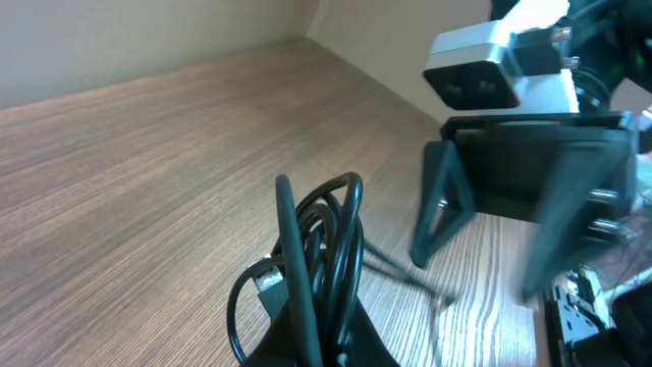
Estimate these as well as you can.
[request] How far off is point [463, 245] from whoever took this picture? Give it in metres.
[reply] around 0.550 meters
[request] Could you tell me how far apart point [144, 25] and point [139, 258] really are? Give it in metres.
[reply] around 0.359 meters
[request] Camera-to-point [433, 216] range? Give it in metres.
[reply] around 0.198 meters
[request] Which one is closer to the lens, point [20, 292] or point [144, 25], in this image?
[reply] point [20, 292]
